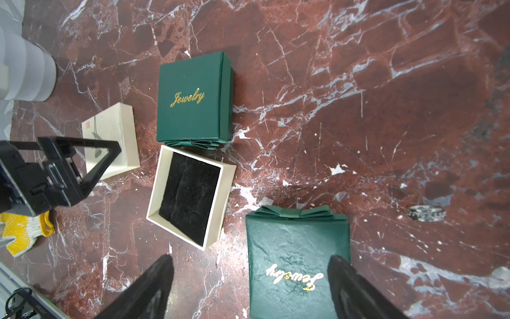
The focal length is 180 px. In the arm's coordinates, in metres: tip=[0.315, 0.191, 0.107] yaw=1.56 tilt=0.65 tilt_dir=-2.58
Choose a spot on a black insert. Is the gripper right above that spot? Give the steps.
Black insert: pixel (190, 198)
Going straight down, the gripper lands at: (277, 229)
Error right in the image: about -0.103 m
Error up in the image: about 0.017 m
Image right, in the arm's axes = (cos(yaw), sin(yaw)) = (cos(1.56), sin(1.56)) = (0.011, 1.000)
Image up, in the arm's axes = (-sin(yaw), cos(yaw)) = (-1.000, 0.011)
Move = error right * image right + error up * image up = -0.103 * (0.011, 1.000) + 0.017 * (-1.000, 0.011) = (-0.018, -0.103) m
Target = tip + move = (0.315, 0.191) + (-0.018, -0.103) = (0.297, 0.088) m
Length of the move = sqrt((-0.018)^2 + (-0.103)^2) = 0.105 m
Lined up (within 0.02 m)? 0.105 >= 0.02, so no
